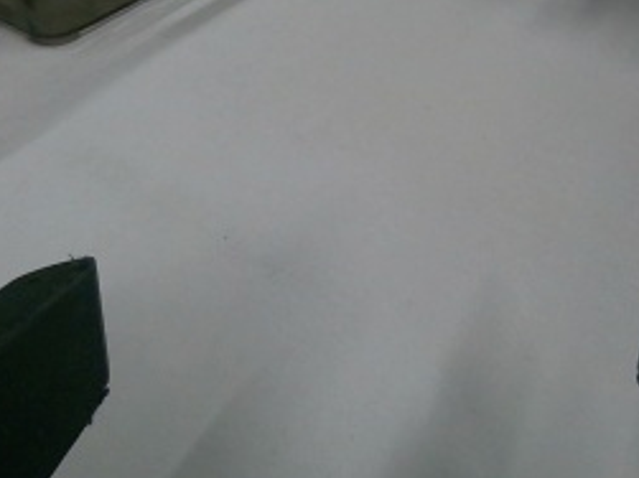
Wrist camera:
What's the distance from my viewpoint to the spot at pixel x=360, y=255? The depth is 16.2 cm.
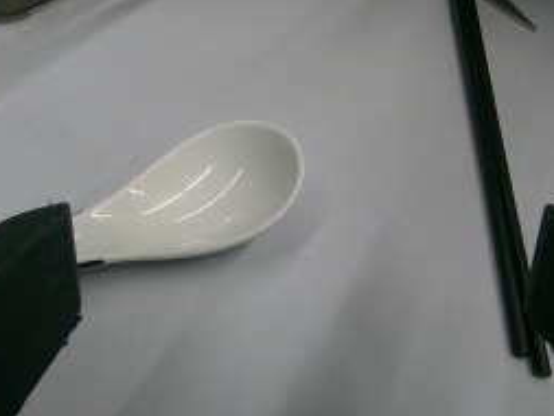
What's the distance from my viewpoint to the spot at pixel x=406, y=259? The depth is 16.3 cm.
